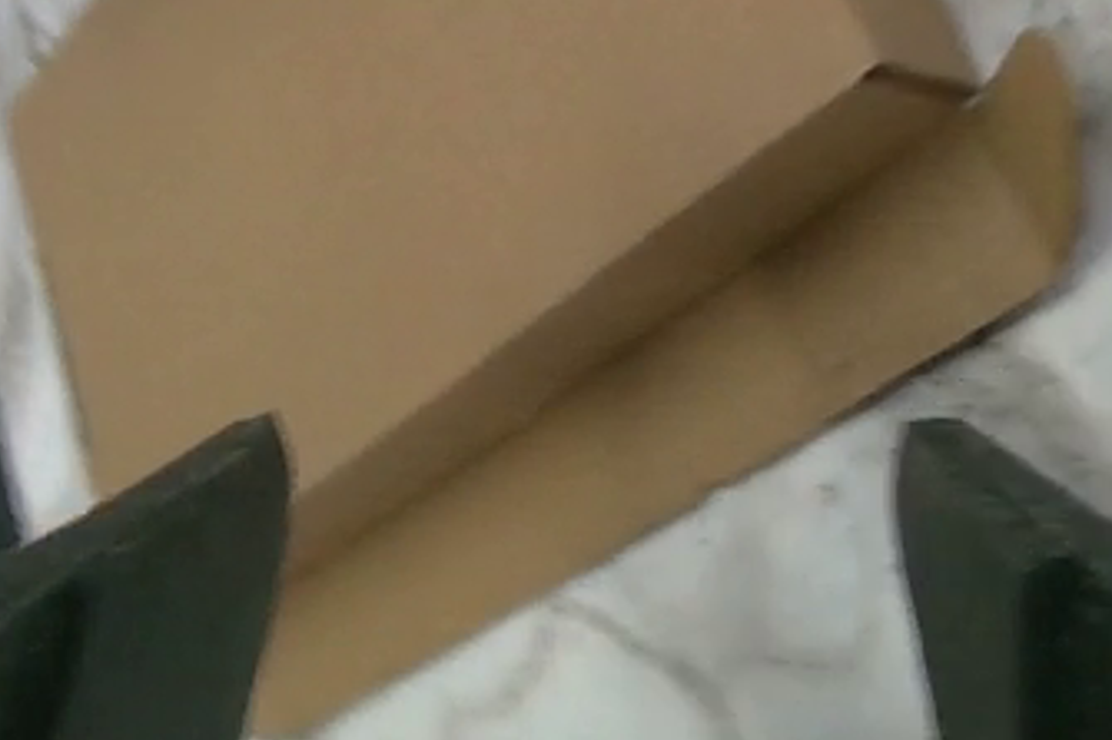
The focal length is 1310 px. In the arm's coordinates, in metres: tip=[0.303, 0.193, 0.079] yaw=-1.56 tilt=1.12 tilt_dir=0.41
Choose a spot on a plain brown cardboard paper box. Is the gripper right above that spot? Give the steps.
Plain brown cardboard paper box: pixel (536, 1)
Where the gripper would land: (871, 431)
Gap right in the picture ≈ -0.037 m
Gap up in the picture ≈ 0.067 m
Picture right, in the arm's axes = (cos(yaw), sin(yaw)) = (cos(-1.56), sin(-1.56)) = (0.011, -1.000)
Picture up, in the arm's axes = (-sin(yaw), cos(yaw)) = (1.000, 0.011)
Move = gap right × picture right + gap up × picture up = -0.037 × (0.011, -1.000) + 0.067 × (1.000, 0.011) = (0.067, 0.038) m
New position = tip + move = (0.303, 0.193) + (0.067, 0.038) = (0.370, 0.231) m
Distance to move = √(0.067² + 0.038²) = 0.077 m
Lined up (within 0.02 m)? 0.077 ≥ 0.02, so no
